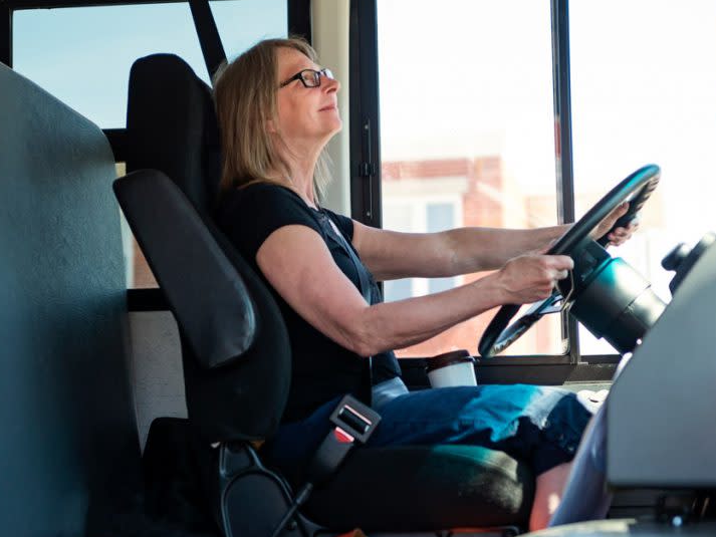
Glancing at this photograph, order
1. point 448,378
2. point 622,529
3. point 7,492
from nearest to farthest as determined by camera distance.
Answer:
point 622,529
point 7,492
point 448,378

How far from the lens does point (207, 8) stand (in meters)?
2.84

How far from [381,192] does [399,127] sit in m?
0.18

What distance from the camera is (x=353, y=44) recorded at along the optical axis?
9.54ft

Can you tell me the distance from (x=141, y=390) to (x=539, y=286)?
1.32 m

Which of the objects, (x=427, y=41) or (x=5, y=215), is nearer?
(x=5, y=215)

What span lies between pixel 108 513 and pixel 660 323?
141 cm

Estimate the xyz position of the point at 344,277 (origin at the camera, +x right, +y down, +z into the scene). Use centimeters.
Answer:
(-2, 2, 209)

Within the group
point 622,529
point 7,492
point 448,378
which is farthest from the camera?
point 448,378

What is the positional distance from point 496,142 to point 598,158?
0.27 m

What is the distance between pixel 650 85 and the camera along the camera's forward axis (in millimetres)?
2920

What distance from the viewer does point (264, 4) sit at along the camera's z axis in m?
2.96

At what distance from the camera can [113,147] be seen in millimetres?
2939

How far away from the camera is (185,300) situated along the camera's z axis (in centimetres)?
192

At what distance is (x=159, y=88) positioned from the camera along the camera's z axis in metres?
2.09

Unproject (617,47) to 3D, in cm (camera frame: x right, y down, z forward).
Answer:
(67, -57, 289)

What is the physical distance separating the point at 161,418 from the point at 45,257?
1.98 feet

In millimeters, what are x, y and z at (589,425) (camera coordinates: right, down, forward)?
(265, 179, 1291)

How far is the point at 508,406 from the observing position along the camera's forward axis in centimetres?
190

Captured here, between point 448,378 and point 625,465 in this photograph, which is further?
point 448,378

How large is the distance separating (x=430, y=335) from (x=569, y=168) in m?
0.95

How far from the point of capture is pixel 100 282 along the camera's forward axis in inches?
97.1

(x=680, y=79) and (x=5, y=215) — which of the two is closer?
(x=5, y=215)
